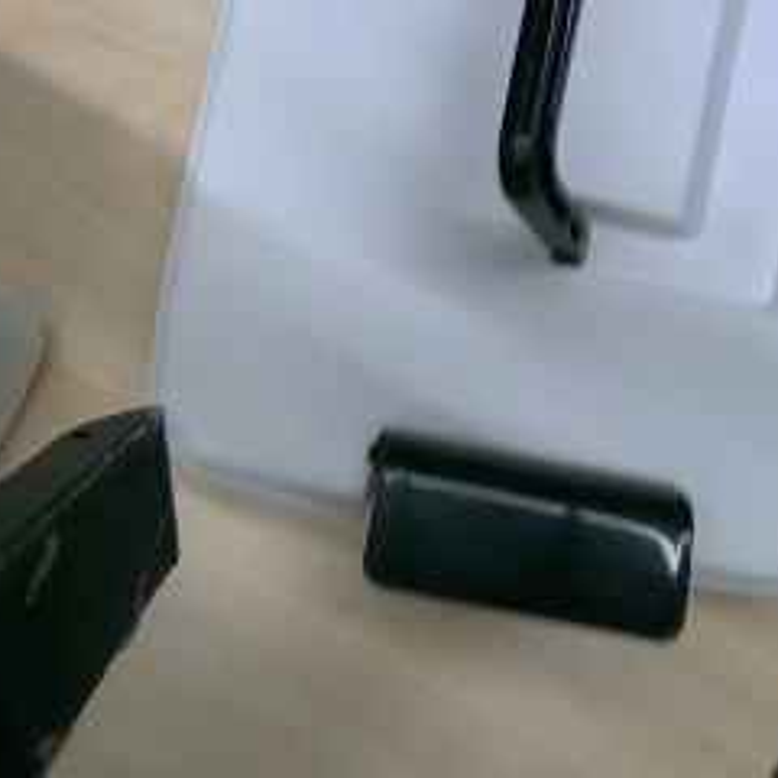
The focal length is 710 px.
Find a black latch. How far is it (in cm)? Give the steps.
Pixel: (526, 533)
Edges: (369, 505), (687, 568)
Size in pixels = √((687 - 369)² + (568 - 505)²) = 324 px
Actual size ≈ 6.6 cm
Distance from the camera = focal length · actual size / size in pixels = 710 · 6.6 / 324 = 14.5 cm
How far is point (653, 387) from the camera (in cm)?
15.7
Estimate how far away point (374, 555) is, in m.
0.139
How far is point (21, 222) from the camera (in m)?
0.179
